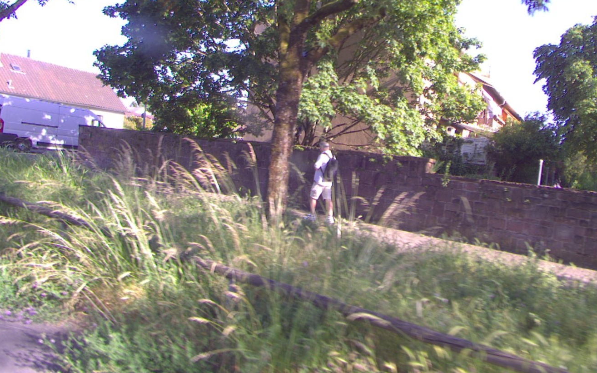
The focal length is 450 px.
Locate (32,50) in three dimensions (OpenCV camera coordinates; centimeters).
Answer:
(-2100, -1045, 3792)

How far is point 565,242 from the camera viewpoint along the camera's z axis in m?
7.69

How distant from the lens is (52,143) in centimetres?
2267

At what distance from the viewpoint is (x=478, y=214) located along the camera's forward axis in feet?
28.3

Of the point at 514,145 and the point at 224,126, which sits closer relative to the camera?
the point at 514,145

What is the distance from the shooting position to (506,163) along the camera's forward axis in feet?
55.7

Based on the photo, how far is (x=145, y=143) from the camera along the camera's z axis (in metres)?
15.2

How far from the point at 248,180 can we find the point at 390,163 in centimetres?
430

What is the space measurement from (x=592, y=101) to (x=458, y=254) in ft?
126

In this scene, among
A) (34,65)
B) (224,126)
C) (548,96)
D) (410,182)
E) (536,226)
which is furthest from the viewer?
(548,96)

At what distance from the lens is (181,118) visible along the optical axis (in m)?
18.1

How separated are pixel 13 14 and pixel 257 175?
688 cm

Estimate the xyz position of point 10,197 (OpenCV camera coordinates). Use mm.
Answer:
(-3404, 118, 5773)

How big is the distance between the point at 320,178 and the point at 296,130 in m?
3.46

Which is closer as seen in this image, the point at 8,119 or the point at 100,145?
the point at 100,145

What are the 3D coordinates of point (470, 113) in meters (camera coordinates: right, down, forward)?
(5.87, -2.40, 14.72)

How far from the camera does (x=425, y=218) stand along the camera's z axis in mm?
9278

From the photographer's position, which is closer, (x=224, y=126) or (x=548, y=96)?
(x=224, y=126)

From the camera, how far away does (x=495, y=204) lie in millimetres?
8453

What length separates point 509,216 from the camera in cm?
828

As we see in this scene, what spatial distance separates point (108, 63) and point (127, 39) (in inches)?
124

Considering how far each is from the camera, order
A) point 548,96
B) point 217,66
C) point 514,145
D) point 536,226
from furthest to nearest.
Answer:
point 548,96, point 514,145, point 217,66, point 536,226

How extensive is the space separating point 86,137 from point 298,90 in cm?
1347
